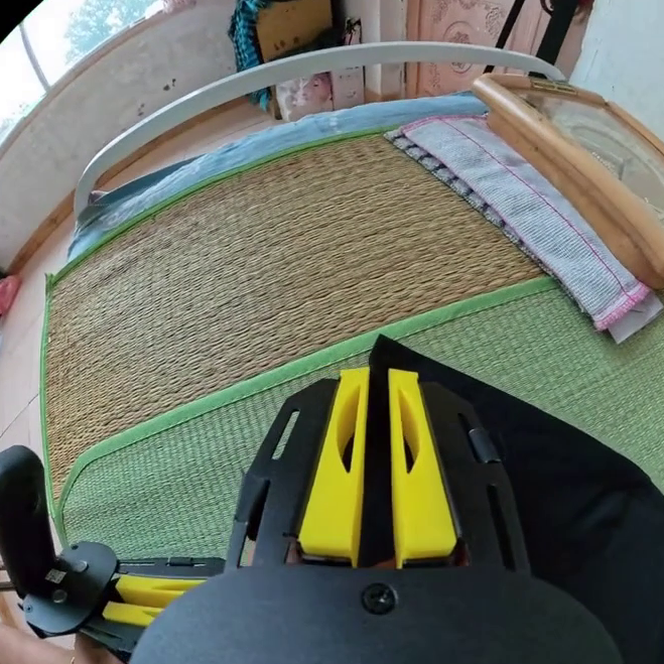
the point at [418, 533] z distance from camera (inches):
2
lens-to-point at [427, 533] distance (inches):
2
the point at [517, 619]/the point at [403, 131] closer to camera:
point at [517, 619]
est. distance the point at [418, 533] to the point at [403, 131] (inches):
17
the point at [427, 533] to the point at [237, 605] straight line (inches):
2
